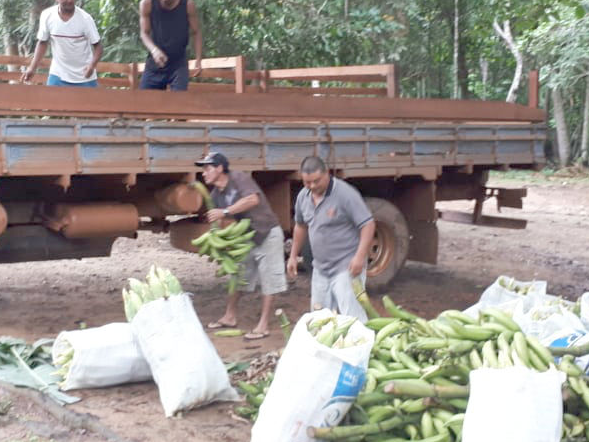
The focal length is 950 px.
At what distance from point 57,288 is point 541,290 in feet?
16.5

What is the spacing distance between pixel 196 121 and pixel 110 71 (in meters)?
2.44

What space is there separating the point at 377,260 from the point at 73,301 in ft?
10.0

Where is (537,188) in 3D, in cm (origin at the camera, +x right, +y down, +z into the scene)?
(533, -72, 2131)

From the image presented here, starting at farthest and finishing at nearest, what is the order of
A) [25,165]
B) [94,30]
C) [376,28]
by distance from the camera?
[376,28], [94,30], [25,165]

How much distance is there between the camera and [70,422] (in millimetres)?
5213

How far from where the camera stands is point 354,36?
15169mm

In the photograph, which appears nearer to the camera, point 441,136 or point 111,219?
point 111,219

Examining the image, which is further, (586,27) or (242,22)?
(586,27)

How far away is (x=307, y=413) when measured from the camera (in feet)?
13.9

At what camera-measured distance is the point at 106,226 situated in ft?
25.6

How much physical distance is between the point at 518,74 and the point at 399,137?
13823mm

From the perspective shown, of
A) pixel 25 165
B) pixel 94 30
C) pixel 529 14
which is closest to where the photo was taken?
pixel 25 165

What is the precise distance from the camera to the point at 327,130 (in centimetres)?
870

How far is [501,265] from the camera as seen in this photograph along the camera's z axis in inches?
458

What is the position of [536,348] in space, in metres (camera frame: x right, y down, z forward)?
(1.04, 0.55, 4.19)

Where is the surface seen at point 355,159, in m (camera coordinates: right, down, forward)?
(0.57, -0.58, 8.95)

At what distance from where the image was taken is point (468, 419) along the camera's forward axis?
385 cm

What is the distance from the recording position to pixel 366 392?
4.45 metres

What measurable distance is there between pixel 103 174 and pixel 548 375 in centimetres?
459

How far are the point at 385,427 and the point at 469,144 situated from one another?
19.7ft

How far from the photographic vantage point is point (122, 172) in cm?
751

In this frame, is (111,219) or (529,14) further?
(529,14)
